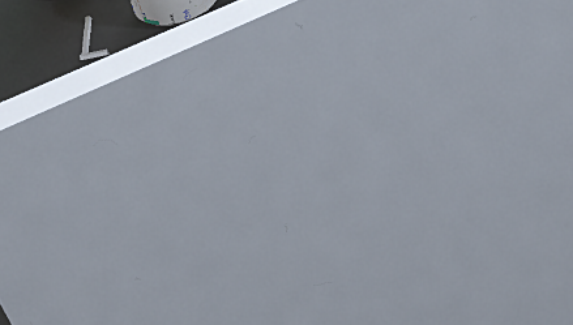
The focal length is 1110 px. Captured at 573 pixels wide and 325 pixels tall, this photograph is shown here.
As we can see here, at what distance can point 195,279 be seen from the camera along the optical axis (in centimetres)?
60.2

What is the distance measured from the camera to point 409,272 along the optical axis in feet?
2.226

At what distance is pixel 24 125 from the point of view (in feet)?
1.644

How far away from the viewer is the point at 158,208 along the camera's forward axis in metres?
0.562

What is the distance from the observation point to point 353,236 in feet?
2.094

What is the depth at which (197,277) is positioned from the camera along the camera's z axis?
601mm

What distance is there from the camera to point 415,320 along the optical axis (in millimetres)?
708

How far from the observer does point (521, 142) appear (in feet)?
2.159
